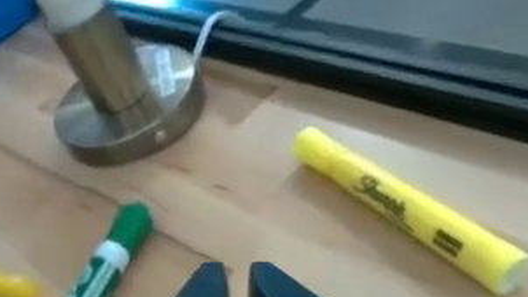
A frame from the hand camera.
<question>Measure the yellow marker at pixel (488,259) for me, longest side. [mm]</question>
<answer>Estimated 120 mm.</answer>
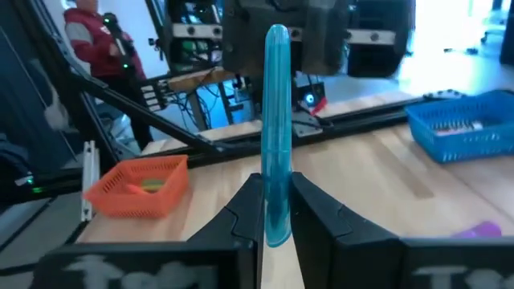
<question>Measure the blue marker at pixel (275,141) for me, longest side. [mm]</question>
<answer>Estimated 89 mm.</answer>
